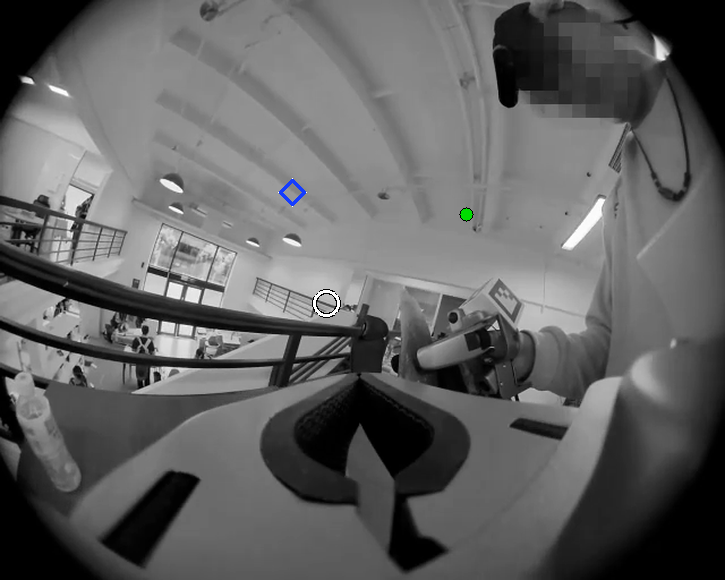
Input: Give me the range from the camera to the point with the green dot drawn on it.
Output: About 9.5 ft
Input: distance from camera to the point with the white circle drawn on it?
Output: About 16.0 ft
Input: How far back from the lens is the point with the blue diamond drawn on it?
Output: About 12.6 ft
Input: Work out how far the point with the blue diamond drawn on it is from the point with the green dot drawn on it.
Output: About 13.2 ft
